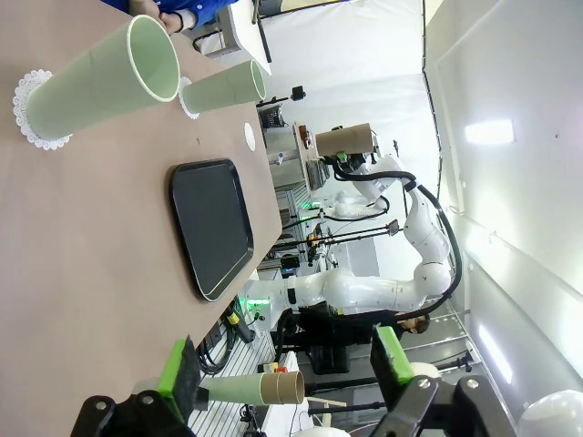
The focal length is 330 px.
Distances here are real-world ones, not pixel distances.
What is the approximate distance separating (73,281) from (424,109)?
12.763ft

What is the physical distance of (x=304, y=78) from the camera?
319.4cm

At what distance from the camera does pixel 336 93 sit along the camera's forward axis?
10.849ft

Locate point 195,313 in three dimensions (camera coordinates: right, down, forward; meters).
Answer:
(-0.161, 0.158, 0.558)

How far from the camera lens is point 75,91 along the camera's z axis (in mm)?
231

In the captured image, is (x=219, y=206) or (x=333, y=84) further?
(x=333, y=84)

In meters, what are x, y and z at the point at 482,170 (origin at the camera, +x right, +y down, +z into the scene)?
(2.218, -0.611, 3.246)

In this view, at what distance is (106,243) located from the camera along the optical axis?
0.363m

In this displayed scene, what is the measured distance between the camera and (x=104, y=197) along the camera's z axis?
373 mm

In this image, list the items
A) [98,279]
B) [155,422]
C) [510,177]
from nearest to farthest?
[155,422] → [98,279] → [510,177]

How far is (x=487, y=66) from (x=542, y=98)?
855 mm

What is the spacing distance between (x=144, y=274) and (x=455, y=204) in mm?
4481

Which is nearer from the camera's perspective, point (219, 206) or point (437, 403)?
point (437, 403)

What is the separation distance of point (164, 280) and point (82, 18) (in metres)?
0.414

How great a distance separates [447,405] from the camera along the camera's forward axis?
90 mm

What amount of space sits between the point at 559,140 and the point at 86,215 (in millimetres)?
2900

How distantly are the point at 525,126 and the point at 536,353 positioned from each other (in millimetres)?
2198

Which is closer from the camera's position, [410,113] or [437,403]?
[437,403]

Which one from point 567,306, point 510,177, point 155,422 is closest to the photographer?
point 155,422

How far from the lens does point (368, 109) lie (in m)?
3.411

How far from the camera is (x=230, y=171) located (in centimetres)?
88.4

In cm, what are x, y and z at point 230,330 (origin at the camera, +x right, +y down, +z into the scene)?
(-16.8, 31.6, 94.9)

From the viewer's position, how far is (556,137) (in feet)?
6.297
